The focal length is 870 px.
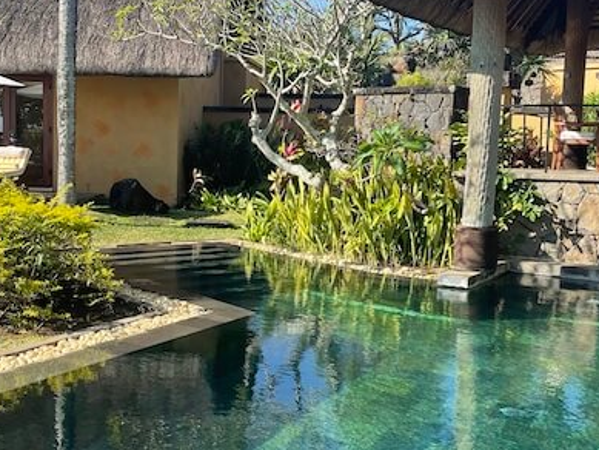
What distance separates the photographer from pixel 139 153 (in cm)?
1544

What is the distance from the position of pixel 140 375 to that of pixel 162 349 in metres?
0.64

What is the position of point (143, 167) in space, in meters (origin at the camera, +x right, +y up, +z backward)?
(-2.78, 1.03, -15.45)

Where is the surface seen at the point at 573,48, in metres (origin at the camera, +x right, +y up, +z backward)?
(3.78, 2.43, -12.20)

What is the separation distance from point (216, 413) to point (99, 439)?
771 millimetres

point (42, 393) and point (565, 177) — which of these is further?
point (565, 177)

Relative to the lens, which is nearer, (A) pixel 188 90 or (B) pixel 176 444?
(B) pixel 176 444

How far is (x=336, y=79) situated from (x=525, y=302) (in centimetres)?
564

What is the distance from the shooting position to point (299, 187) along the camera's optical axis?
1264 centimetres

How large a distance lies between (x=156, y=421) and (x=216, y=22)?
9570 millimetres

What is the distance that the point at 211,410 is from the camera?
512cm

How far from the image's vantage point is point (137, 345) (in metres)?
6.32

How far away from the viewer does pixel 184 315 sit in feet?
24.3

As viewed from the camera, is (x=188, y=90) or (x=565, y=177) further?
(x=188, y=90)

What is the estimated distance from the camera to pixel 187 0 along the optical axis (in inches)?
531

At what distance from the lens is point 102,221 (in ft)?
42.5

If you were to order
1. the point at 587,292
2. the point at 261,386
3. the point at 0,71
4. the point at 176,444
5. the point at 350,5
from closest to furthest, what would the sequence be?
the point at 176,444
the point at 261,386
the point at 587,292
the point at 350,5
the point at 0,71

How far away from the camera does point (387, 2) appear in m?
9.97

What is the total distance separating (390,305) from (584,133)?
417cm

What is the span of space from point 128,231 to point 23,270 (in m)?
5.42

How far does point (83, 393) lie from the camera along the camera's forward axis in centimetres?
523

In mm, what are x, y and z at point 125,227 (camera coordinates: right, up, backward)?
(-2532, -34, -12556)

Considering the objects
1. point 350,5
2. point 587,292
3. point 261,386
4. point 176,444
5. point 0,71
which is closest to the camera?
point 176,444
